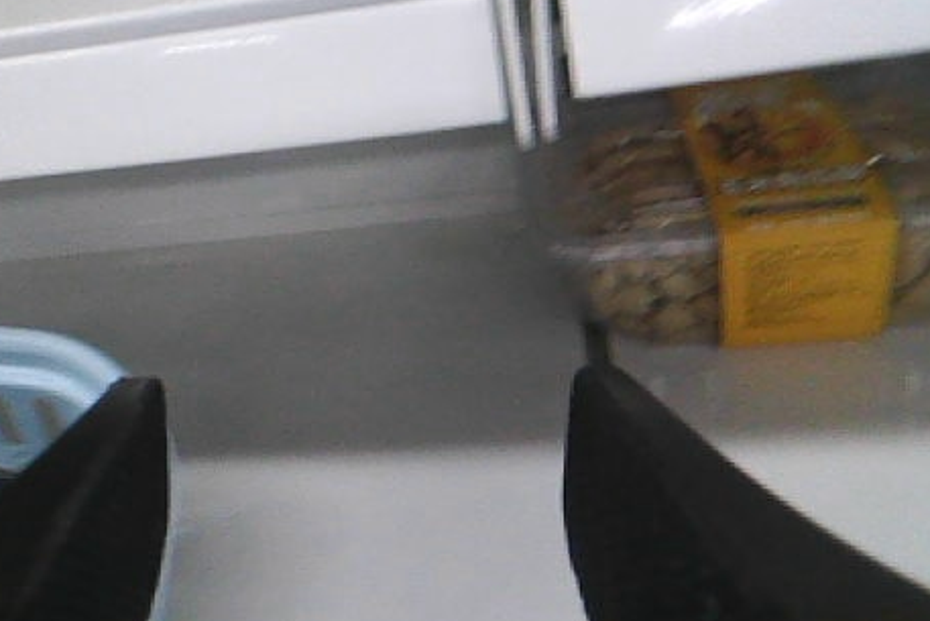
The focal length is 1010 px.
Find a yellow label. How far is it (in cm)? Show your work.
Location: (804, 222)
Opposite edges: (716, 224), (886, 190)
Apparent size = sqrt((886 - 716)^2 + (224 - 190)^2) = 173 px
Actual size: about 7.4 cm
Distance from the camera = focal length * actual size / apparent size = 1010 * 7.4 / 173 = 43.2 cm
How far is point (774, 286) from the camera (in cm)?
46.8
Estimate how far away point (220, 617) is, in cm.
45.1
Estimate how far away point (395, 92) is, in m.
0.220
